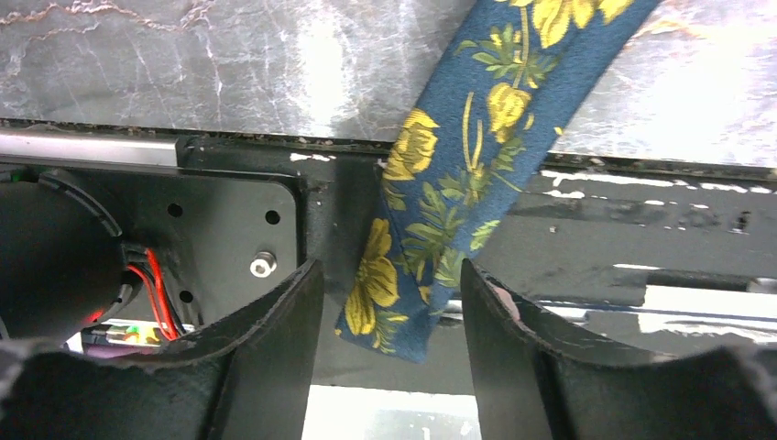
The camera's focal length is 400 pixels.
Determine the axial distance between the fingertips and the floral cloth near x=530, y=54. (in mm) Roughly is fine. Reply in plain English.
48 millimeters.
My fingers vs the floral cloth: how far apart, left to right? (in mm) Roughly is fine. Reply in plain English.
Approximately 48 millimeters to the right.
